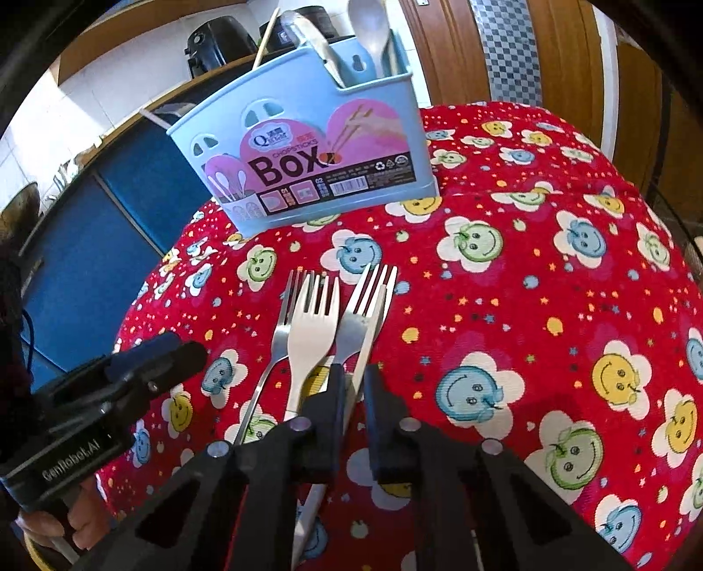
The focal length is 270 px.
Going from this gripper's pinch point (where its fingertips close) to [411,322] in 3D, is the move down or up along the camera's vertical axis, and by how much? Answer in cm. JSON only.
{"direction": "up", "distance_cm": 2.8}

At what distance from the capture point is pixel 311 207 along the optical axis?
7.79 inches

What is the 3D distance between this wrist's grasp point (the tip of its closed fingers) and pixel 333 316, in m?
0.037

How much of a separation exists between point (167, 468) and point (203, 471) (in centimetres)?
12.4

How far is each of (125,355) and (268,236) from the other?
0.459 ft

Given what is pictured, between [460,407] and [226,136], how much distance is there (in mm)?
217

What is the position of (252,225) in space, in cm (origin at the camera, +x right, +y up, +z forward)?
(-9.0, 7.3, 22.5)

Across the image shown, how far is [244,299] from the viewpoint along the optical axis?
187 mm

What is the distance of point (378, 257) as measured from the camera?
0.164 m

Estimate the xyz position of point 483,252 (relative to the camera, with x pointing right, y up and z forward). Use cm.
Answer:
(7.5, 3.0, 13.8)

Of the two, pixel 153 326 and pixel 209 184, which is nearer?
pixel 209 184

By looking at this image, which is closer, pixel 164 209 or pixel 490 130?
pixel 490 130

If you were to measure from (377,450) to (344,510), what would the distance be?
0.159 ft

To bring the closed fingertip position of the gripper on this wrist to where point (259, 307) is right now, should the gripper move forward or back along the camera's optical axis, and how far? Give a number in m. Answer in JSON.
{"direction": "forward", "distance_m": 0.047}

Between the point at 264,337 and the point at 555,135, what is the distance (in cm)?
36.4

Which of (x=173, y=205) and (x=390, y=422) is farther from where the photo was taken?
(x=173, y=205)

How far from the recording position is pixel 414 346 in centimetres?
12.6

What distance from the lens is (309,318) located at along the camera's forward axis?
15.0 cm

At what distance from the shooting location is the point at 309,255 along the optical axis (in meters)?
0.178

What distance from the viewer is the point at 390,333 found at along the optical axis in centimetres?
13.5

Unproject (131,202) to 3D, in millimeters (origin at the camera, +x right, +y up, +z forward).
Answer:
(-489, 227, 411)

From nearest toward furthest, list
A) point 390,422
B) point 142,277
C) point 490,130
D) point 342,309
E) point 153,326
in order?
point 390,422
point 342,309
point 153,326
point 490,130
point 142,277

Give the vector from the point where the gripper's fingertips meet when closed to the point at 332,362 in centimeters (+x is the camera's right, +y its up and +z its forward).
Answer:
(-1.1, 0.7, 0.5)

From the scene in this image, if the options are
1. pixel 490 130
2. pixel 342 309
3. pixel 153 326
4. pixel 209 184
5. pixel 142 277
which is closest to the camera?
pixel 342 309

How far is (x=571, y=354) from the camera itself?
0.091m

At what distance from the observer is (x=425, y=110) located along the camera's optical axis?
0.288 meters

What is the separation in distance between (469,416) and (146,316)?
304 millimetres
